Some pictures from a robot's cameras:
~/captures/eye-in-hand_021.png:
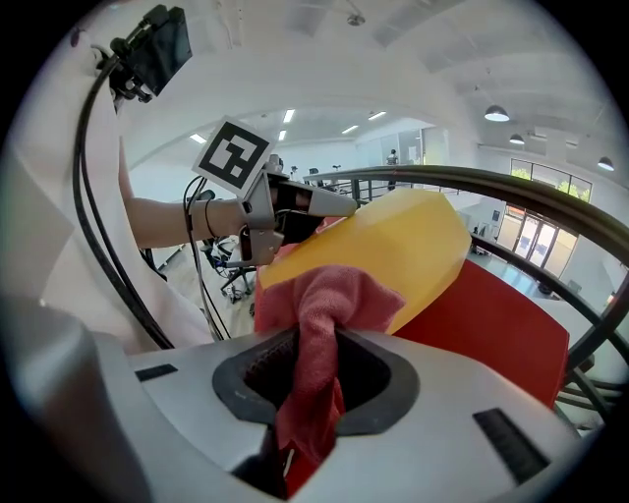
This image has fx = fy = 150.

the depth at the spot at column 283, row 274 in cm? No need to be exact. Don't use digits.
Fifteen centimetres
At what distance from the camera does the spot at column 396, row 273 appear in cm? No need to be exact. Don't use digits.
Twelve centimetres
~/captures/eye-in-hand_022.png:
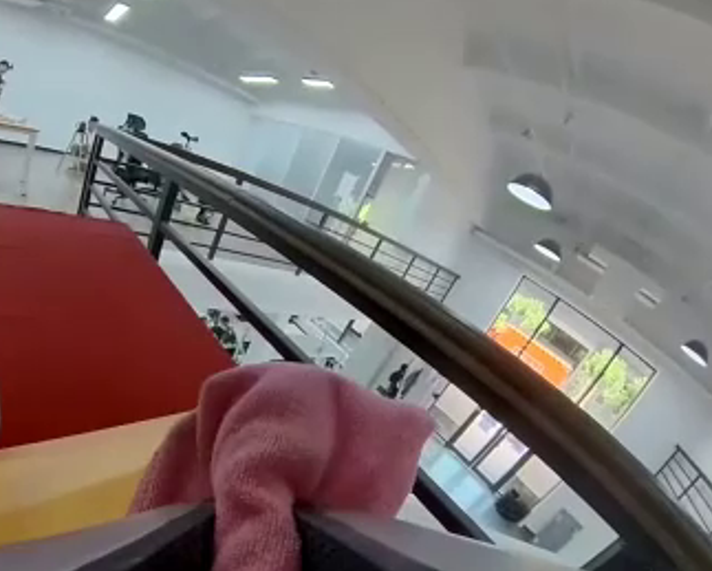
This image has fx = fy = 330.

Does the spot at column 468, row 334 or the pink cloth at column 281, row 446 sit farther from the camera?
The spot at column 468, row 334
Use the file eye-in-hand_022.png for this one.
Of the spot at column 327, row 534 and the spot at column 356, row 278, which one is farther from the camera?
The spot at column 356, row 278
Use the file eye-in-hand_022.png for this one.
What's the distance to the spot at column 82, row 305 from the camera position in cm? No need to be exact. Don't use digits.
Forty-four centimetres
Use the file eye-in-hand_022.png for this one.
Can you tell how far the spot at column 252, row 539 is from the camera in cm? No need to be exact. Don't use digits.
Seven centimetres
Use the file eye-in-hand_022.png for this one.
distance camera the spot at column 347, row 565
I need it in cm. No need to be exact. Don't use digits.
Six centimetres
